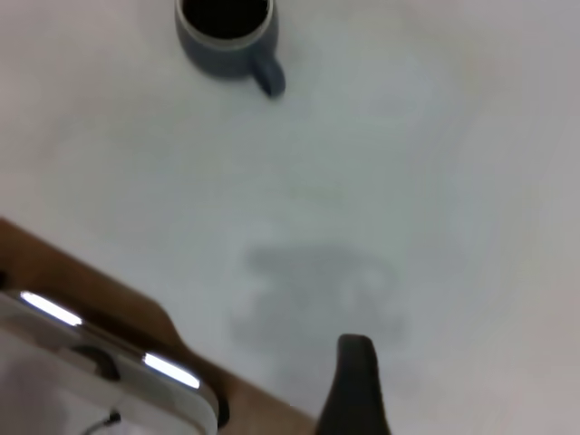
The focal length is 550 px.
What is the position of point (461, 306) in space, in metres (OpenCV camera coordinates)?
(0.177, 0.085, 0.555)

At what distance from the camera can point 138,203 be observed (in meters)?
0.541

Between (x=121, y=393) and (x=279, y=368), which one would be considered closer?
(x=121, y=393)

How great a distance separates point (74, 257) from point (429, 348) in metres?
0.356

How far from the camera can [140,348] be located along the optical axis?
0.526 metres

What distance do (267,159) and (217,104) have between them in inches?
2.92

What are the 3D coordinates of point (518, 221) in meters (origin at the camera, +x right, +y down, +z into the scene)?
(0.238, -0.001, 0.567)

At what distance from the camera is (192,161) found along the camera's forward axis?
0.548m

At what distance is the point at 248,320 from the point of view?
0.538 metres

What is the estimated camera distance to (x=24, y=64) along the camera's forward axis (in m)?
0.543

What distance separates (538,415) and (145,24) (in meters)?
0.553

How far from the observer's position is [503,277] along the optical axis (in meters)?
0.561

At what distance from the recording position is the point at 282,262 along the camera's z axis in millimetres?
546

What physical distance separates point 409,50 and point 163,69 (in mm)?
252

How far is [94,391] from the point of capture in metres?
0.494

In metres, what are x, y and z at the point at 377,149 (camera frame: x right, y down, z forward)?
(0.094, -0.075, 0.563)

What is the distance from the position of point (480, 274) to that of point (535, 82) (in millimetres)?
210

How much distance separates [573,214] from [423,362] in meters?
0.218

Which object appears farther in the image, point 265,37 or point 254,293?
point 254,293

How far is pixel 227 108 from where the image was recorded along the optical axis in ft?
1.823

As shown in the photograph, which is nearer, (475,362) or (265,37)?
(265,37)
